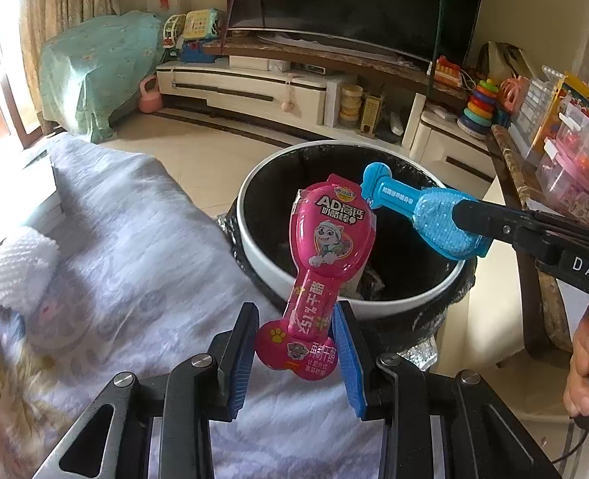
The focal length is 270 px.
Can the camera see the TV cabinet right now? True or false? True
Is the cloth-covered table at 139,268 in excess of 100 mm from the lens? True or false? True
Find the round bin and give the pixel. 265,264
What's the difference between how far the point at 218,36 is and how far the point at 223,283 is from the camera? Approximately 912 mm
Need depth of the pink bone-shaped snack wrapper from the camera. Approximately 134 mm
